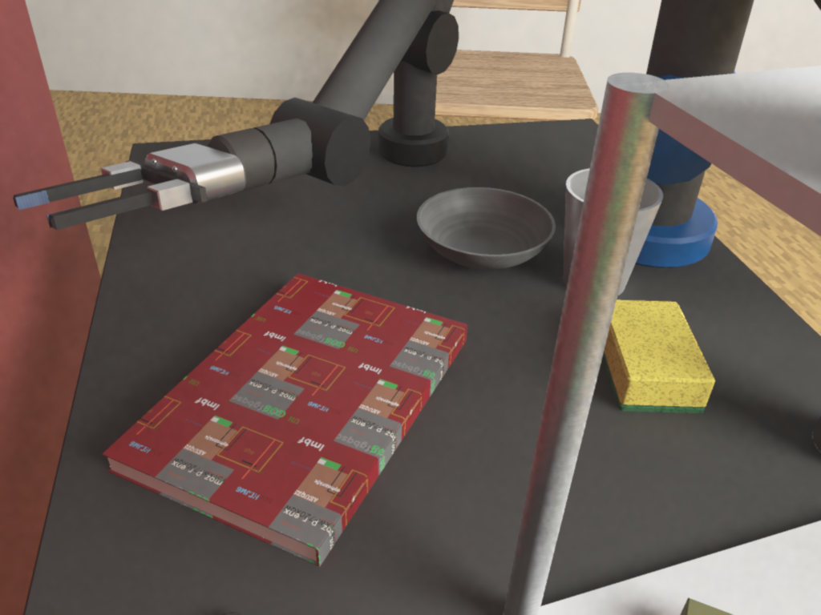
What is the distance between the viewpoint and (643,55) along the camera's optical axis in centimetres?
273.5

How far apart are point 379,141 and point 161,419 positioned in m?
0.507

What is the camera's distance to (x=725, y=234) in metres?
2.128

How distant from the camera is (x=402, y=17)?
0.740m

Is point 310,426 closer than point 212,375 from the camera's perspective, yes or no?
Yes

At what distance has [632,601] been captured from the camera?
0.421m

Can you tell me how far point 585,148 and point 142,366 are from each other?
2.101 feet

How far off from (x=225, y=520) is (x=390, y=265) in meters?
0.324

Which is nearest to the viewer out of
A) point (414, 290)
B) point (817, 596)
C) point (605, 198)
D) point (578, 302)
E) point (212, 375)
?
point (605, 198)

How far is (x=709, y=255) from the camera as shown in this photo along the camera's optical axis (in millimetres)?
750

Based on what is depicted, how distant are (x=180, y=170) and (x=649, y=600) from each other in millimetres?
458

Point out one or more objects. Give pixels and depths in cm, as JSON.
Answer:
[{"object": "sponge", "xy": [655, 359], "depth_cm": 55.8}]

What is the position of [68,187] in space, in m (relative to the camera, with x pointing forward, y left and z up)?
(0.574, 0.272, 0.095)

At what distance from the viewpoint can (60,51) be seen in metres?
2.803

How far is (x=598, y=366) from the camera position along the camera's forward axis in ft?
0.964

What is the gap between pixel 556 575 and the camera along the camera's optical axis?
44.4 centimetres

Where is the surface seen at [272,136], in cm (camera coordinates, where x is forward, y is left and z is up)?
(64.3, 12.3, 15.3)

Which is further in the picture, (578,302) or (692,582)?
(692,582)
